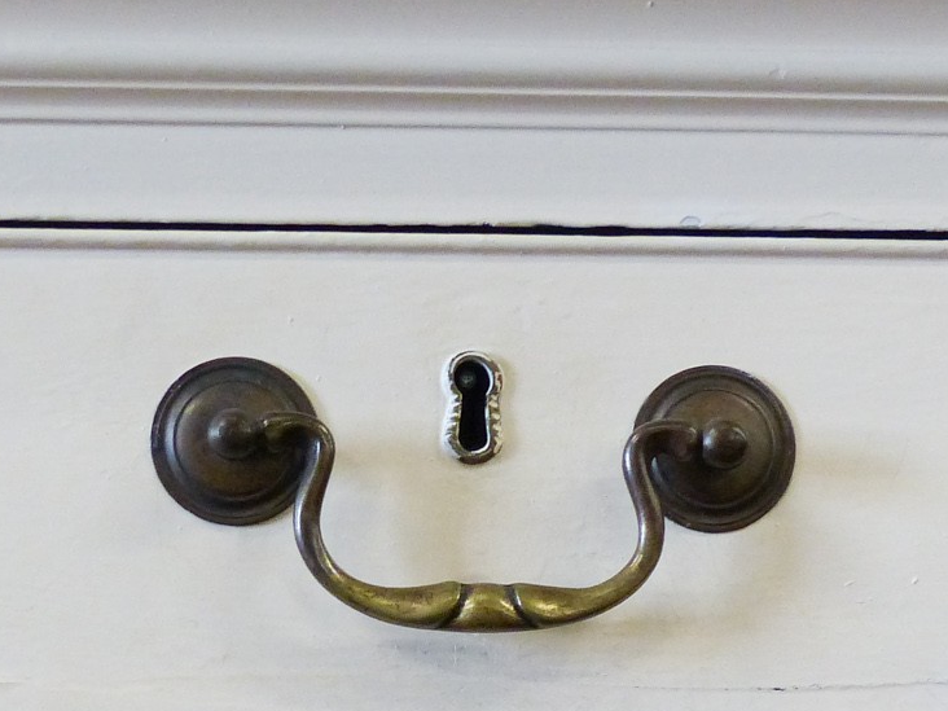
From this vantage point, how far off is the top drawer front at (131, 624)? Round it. It's roughly 0.42 m from the lens.
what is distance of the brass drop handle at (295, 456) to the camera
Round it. Somewhere near 0.42 m.
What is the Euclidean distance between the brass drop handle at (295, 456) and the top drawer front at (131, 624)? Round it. Roughly 0.05 m in a straight line.
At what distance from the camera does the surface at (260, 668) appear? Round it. I'd estimate 0.43 m.
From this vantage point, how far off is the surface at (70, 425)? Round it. It's about 0.42 m away.
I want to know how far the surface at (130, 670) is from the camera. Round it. Roughly 0.42 m from the viewpoint.
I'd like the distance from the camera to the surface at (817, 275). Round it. It's 0.43 m away.
